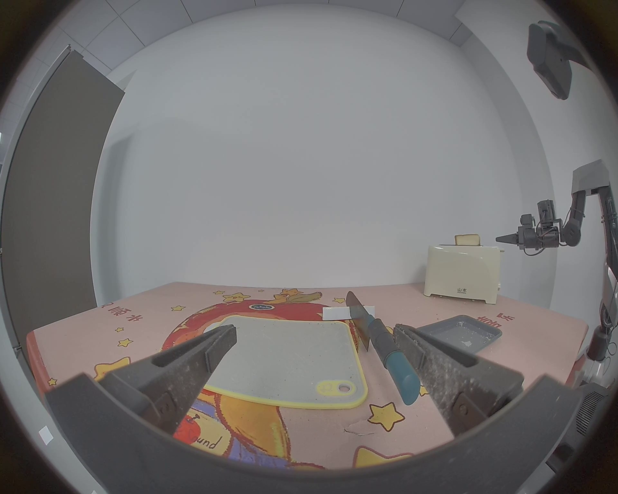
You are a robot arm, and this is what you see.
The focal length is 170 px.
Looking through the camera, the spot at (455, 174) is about fifty-nine centimetres away.
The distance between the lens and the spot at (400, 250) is sixty centimetres.
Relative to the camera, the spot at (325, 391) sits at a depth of fifteen centimetres.
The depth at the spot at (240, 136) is fifty-seven centimetres.
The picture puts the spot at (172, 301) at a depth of thirty-nine centimetres.
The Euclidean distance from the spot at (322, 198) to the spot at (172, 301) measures fifty-nine centimetres.
